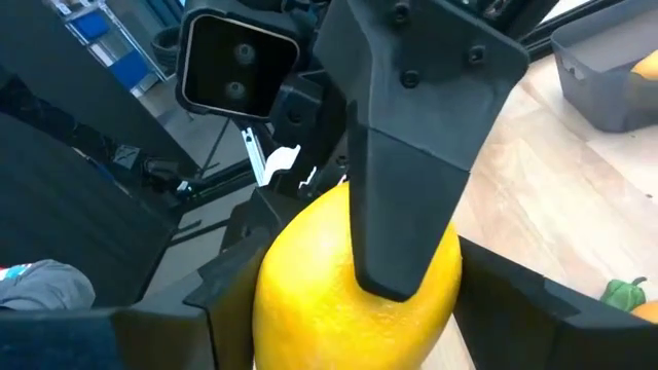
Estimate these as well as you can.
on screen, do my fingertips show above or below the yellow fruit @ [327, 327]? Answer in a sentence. The fingertips appear above the yellow fruit @ [327, 327] in the image.
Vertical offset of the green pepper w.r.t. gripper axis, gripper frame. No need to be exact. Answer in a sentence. The green pepper is 4 in down.
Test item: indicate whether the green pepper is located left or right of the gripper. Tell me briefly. Easy: right.
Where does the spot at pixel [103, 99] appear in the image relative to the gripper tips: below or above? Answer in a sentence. In the image, the spot at pixel [103, 99] is above the gripper tips.
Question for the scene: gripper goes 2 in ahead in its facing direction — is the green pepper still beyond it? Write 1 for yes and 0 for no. 1
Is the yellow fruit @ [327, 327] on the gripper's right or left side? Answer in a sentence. The answer is left.
